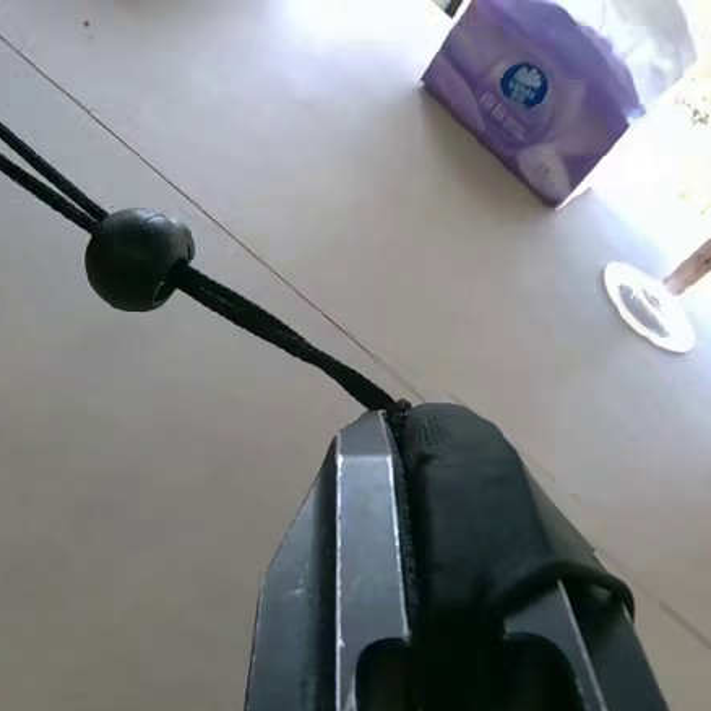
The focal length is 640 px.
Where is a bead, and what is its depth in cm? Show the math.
Location: (140, 258)
Edge pixels: (92, 237), (172, 277)
Size in the image = √((172 - 92)² + (277 - 237)²) = 89 px
Physical size ≈ 1.4 cm
Depth = focal length × physical size / size in the image = 640 × 1.4 / 89 = 10.1 cm
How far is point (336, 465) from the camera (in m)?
0.073
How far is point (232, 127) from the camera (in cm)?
24.4
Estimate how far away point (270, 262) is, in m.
0.210
